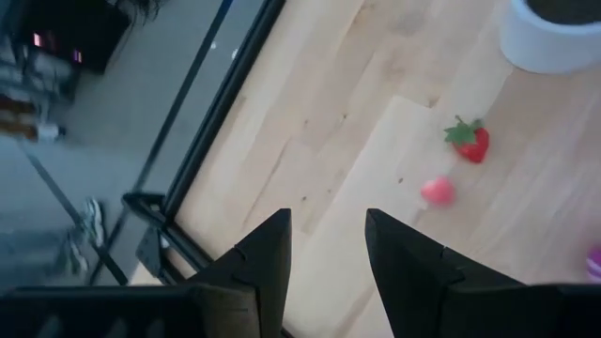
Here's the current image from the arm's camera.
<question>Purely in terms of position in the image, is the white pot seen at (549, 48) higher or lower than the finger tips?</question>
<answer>The white pot seen at (549, 48) is higher in the image.</answer>
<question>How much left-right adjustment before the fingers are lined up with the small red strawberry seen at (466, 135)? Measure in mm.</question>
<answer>Around 144 mm right.</answer>
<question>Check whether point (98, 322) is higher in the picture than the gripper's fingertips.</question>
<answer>No.</answer>
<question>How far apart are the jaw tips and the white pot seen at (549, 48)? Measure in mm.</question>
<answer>roughly 267 mm</answer>
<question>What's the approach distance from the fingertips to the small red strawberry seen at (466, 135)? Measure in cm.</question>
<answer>Around 18.5 cm forward.</answer>
